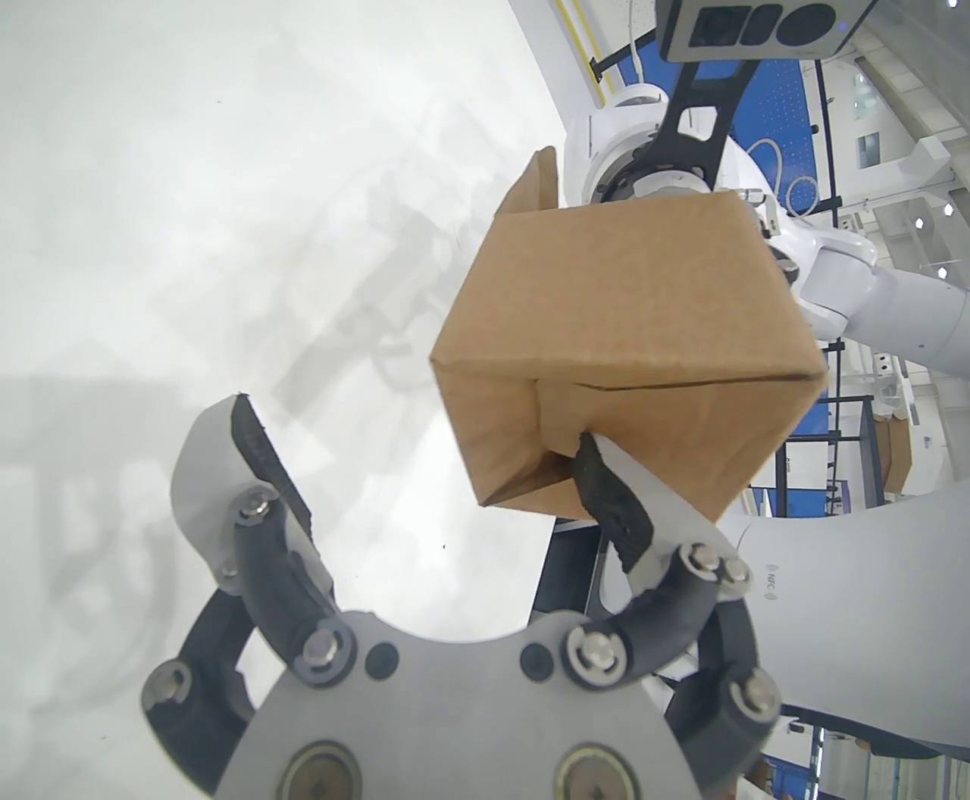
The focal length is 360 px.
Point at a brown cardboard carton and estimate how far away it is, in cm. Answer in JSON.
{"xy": [629, 303], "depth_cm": 8.4}
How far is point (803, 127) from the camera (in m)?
1.905
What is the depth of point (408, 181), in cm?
28.6
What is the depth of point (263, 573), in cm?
6.4
